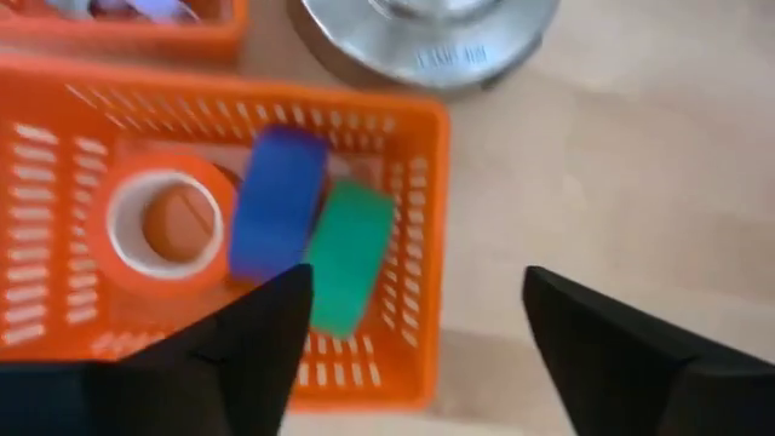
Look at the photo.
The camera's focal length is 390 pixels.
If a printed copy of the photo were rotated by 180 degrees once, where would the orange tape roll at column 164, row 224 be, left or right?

Right

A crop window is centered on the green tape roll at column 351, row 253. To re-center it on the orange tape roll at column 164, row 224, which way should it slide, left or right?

Left

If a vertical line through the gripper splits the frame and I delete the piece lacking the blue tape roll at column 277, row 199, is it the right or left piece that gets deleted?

Right

